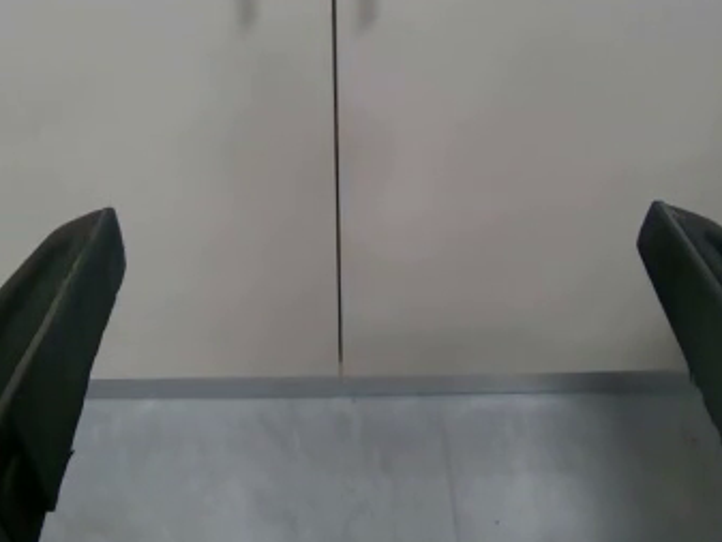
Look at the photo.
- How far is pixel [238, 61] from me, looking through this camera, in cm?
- It's roughly 48.7 cm from the lens.
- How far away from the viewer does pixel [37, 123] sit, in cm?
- Roughly 51.7 cm.
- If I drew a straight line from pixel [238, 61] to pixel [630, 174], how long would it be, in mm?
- approx 325 mm
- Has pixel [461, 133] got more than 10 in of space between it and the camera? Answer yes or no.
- Yes
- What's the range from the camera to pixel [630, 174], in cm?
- The camera is 57.3 cm from pixel [630, 174].
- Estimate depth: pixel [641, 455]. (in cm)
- Its depth is about 81.4 cm.
